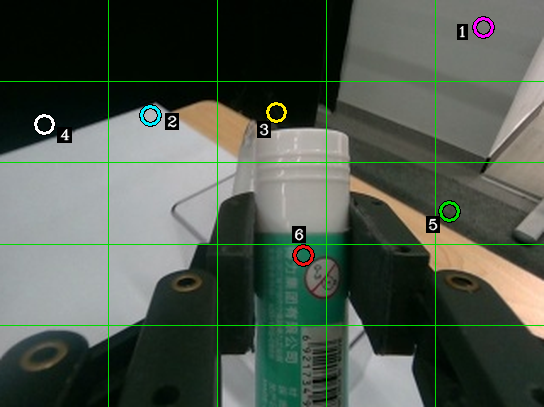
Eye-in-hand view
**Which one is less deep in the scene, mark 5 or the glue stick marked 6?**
the glue stick marked 6

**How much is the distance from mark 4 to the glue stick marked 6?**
97.2 cm

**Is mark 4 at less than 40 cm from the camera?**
nope

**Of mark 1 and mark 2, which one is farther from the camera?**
mark 1

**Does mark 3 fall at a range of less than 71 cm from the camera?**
nope

